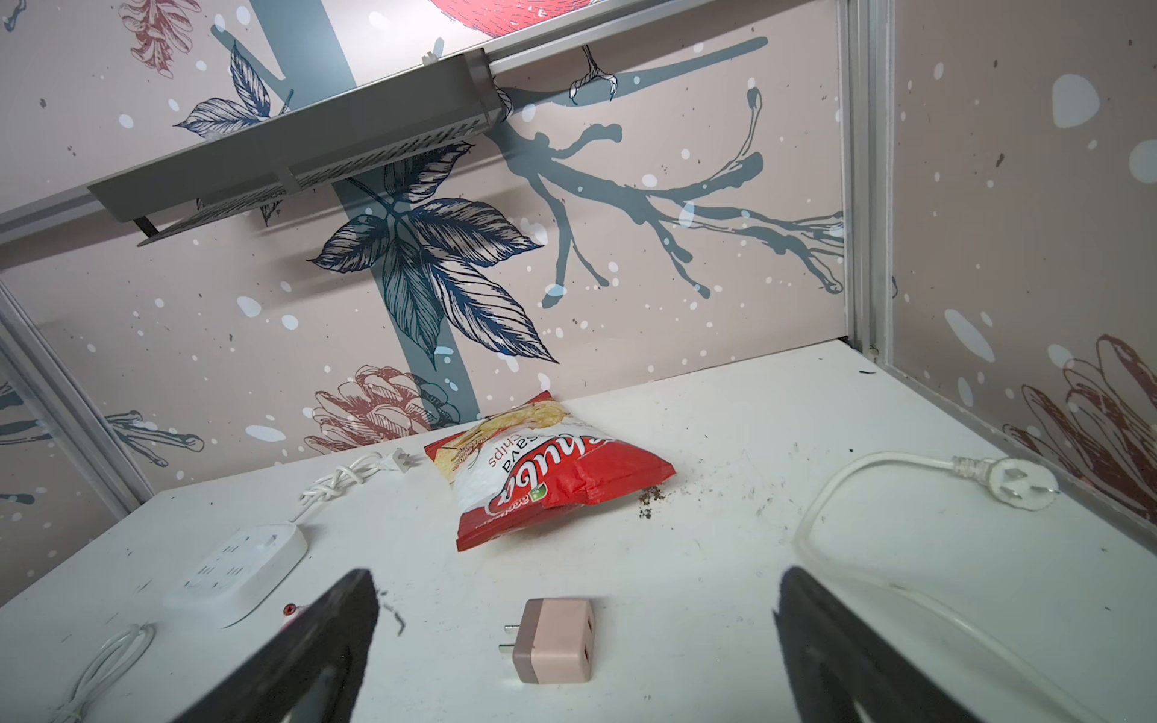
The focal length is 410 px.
[INFO] grip width for the pink-beige plug: 5 centimeters.
